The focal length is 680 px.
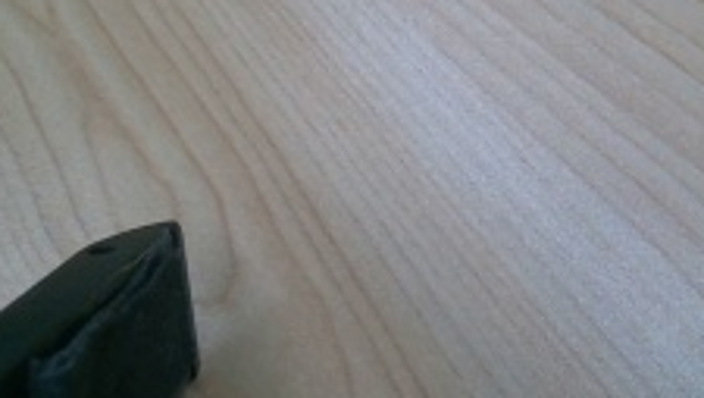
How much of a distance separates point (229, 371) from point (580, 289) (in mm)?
52

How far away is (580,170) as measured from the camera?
10.6 centimetres

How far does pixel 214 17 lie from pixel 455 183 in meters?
0.057

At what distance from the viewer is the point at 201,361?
3.96 inches

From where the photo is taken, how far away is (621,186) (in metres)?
0.104

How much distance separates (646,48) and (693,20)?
0.012m

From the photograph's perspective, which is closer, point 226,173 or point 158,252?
point 158,252

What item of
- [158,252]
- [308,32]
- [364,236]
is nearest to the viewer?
[158,252]

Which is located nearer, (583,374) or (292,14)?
(583,374)

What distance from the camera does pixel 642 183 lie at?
10.4cm

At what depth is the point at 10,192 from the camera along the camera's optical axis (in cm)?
11.8

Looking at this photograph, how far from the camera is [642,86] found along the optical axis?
113mm

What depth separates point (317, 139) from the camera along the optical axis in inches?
4.54

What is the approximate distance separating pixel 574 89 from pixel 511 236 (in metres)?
0.030

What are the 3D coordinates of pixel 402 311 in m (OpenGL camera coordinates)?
(0.008, -0.017, -0.100)

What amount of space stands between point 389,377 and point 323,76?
54 millimetres

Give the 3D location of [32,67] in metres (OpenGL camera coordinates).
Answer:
(-0.056, 0.024, -0.130)

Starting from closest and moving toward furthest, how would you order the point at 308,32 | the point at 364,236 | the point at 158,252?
the point at 158,252, the point at 364,236, the point at 308,32

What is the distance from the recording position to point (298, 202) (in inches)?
4.35

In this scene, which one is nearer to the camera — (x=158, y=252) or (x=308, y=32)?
(x=158, y=252)

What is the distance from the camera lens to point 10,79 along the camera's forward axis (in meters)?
0.129

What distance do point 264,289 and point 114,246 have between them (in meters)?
0.030

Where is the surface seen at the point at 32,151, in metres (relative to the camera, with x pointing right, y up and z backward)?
(-0.052, 0.008, -0.121)
